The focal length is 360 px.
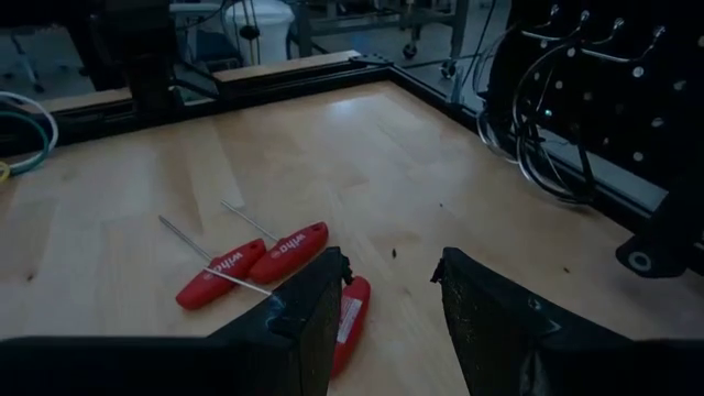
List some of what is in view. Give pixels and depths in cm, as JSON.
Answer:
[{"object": "red-handled keys", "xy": [259, 262], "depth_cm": 27.9}, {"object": "table", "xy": [363, 154], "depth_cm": 42.6}]

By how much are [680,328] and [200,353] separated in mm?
321

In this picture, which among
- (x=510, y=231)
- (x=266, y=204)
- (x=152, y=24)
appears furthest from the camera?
(x=152, y=24)

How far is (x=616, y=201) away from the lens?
0.323 m

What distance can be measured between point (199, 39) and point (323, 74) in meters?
1.657

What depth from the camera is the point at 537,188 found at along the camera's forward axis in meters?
0.367

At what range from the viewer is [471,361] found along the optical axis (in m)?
0.081

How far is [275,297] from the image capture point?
71 mm

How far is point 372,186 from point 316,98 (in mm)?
247

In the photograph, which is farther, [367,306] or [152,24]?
[152,24]

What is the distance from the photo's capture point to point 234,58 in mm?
1974

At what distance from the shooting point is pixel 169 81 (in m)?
0.479

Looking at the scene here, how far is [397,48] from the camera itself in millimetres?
3153

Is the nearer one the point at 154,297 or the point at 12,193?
the point at 154,297

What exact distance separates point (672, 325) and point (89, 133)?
24.46 inches

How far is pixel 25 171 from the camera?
0.402 m

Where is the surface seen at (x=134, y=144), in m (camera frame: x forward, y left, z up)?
(0.451, 0.279, 0.069)

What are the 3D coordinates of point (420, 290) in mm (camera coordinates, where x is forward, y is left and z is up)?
(269, -50, -69)
